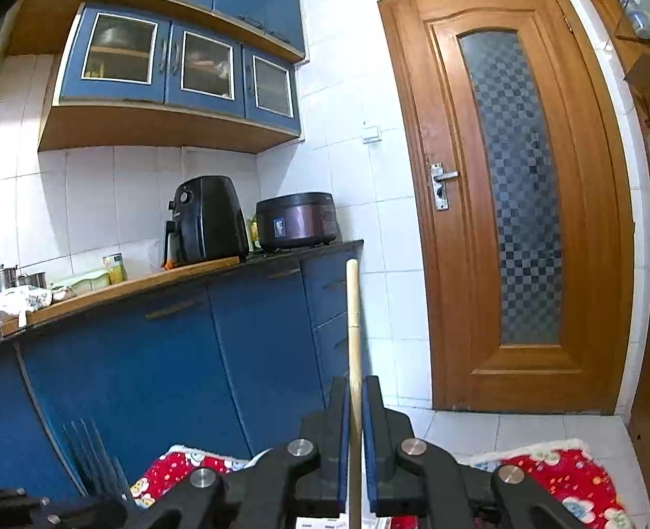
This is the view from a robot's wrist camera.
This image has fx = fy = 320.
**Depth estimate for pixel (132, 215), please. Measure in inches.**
Around 39.9in.

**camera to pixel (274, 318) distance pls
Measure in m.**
Around 0.901m.

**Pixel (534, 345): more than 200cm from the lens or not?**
Nope.

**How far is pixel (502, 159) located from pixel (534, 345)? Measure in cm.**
Around 71.9cm.

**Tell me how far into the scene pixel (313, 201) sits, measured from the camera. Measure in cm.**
Around 115.2cm.

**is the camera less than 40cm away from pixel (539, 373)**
Nope.

